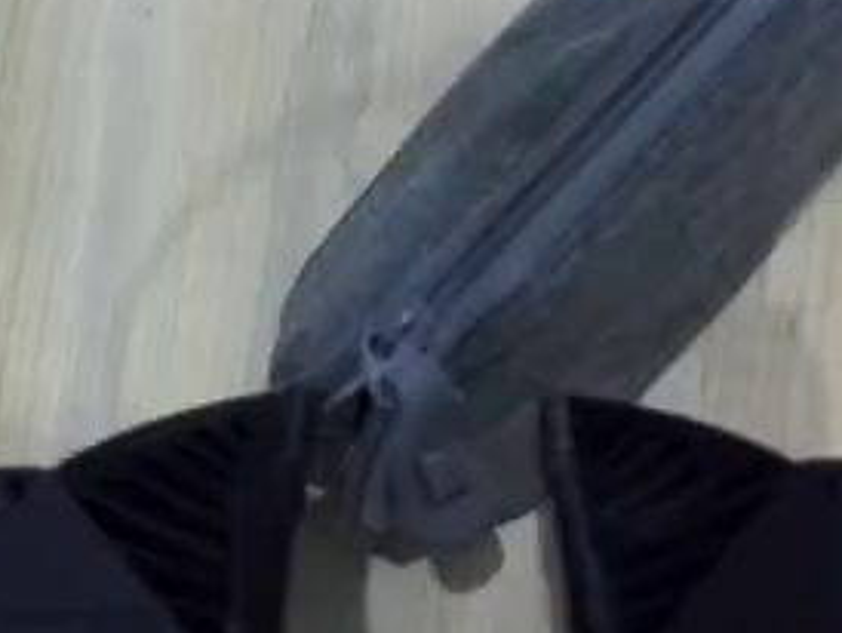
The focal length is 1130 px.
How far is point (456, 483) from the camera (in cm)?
22.5
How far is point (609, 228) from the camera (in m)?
0.199
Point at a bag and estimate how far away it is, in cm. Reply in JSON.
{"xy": [637, 133], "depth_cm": 19.7}
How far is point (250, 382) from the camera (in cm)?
28.6
